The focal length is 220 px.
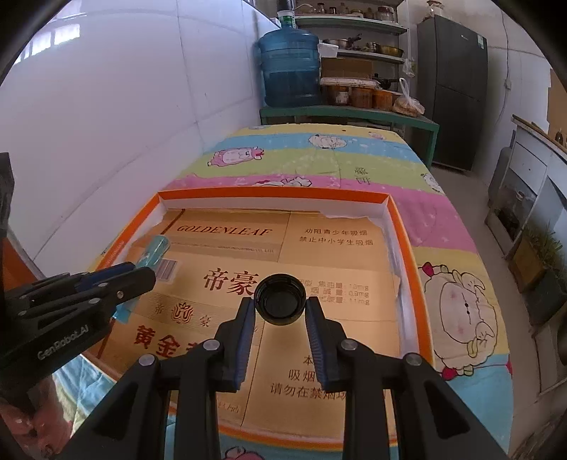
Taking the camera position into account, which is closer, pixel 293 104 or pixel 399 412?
pixel 399 412

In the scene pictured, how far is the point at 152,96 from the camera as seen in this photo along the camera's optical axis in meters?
0.279

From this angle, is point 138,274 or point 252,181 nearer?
point 138,274

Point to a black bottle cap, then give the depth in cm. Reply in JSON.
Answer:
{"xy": [281, 301], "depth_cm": 12.3}

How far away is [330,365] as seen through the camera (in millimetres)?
70

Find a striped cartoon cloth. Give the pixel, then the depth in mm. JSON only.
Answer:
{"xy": [319, 156], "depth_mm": 384}

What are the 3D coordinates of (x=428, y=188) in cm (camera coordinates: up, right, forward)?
(9.8, 24.5, 29.1)

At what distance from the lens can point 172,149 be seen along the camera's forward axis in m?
0.378

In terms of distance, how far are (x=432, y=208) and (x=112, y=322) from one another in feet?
1.359

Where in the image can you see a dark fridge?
(452, 88)

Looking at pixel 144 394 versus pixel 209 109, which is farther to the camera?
pixel 209 109

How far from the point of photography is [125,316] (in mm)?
128

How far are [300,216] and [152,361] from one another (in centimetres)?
21.0

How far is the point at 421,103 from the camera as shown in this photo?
132.2cm

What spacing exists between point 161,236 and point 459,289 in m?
0.285

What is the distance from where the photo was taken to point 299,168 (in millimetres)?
346

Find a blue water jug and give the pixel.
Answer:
(289,67)

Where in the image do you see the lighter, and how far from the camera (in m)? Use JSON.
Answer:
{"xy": [154, 249], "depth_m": 0.159}

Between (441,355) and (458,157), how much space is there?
2177 millimetres

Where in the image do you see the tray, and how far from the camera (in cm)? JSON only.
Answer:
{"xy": [273, 194], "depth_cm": 24.5}

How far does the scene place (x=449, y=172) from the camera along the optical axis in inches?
57.45

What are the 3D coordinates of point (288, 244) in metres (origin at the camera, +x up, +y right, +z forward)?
(0.003, 0.007, 0.214)

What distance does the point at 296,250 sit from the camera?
0.206 metres
